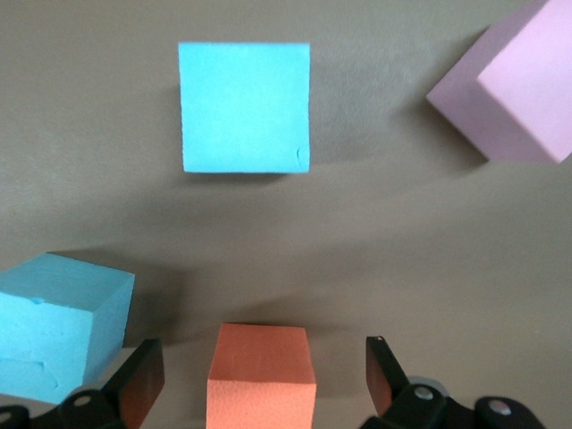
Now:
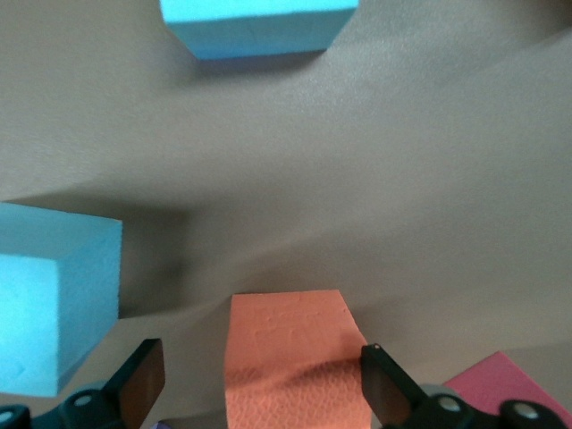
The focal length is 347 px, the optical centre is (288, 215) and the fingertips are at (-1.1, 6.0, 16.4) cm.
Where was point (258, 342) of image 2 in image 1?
[235, 364]
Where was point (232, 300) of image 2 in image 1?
[220, 328]
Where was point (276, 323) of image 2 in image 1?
[251, 351]
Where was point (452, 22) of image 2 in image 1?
[391, 154]
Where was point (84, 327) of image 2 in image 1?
[101, 356]
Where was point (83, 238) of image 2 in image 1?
[109, 291]
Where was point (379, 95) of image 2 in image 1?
[335, 200]
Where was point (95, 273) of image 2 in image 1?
[113, 317]
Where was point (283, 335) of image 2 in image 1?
[255, 360]
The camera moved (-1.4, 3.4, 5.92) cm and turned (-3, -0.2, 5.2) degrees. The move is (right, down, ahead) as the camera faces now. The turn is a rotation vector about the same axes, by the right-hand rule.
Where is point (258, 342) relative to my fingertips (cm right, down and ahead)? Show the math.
Same point in image 1: (235, 364)
Lens distortion: small
Without the rotation = (235, 364) rotated by (3, 0.2, -5.2) degrees = (250, 347)
Shift in x = 250 - 258 = -8 px, too small to triangulate
Estimated depth ~ 14.5 cm
Right of the camera = (x - centre x) * depth / focal length = (258 - 288) * 14.5 / 347 = -1.3 cm
Down from the camera = (y - centre y) * depth / focal length = (342 - 215) * 14.5 / 347 = 5.3 cm
Offset = (right, down, depth) - fingertips = (-1.3, 5.3, 14.5) - (-1.1, 6.0, 16.4) = (-0.2, -0.7, -1.9) cm
Would closing now pinch that exact spot? yes
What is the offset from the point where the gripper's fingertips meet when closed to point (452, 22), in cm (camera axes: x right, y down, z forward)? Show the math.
Same point in image 1: (391, 154)
Lens distortion: small
Without the rotation = (391, 154) rotated by (3, 0.2, -5.2) degrees = (387, 126)
Shift in y = 126 - 22 = 104 px
Pixels from centre = 126 - 215 = -89 px
Depth = (focal length * move down - pixels from centre * move ahead) / shift = (347 * 3.4 - (-89) * 5.92) / 104 = (1179.8 - (-526.88)) / 104 = 1706.68 / 104 = 16.4 cm
Right of the camera ~ 7.9 cm
Down from the camera ~ -9.3 cm
Offset = (right, down, depth) - fingertips = (7.9, -9.3, 16.4) - (-1.1, 6.0, 16.4) = (9.0, -15.3, 0.0) cm
Would closing now pinch that exact spot? no
